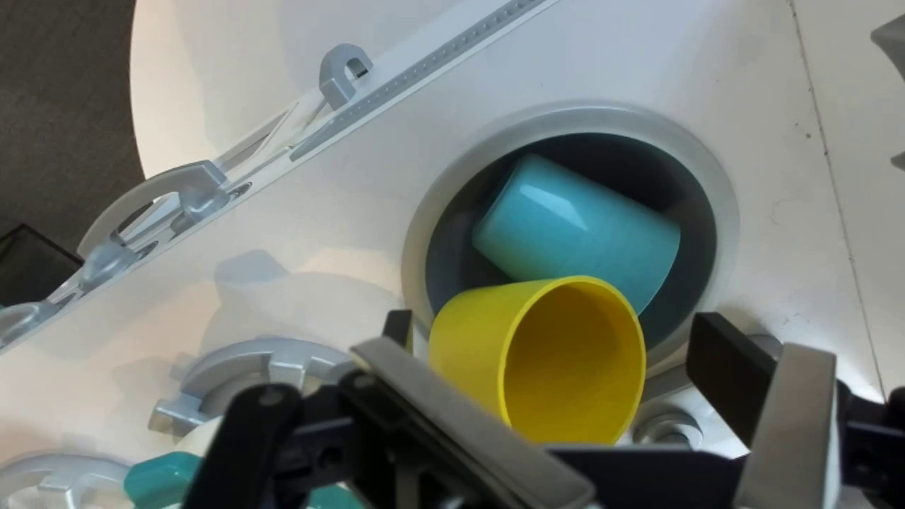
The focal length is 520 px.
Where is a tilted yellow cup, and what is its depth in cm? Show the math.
Pixel: (470, 336)
Edge pixels: (430, 359), (645, 359)
Span in the image = 645 - 430 = 215 px
True span: about 9.8 cm
Depth = focal length * true span / span in the image = 520 * 9.8 / 215 = 23.7 cm
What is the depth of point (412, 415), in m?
0.093
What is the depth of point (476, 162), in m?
0.224
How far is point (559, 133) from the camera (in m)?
0.217
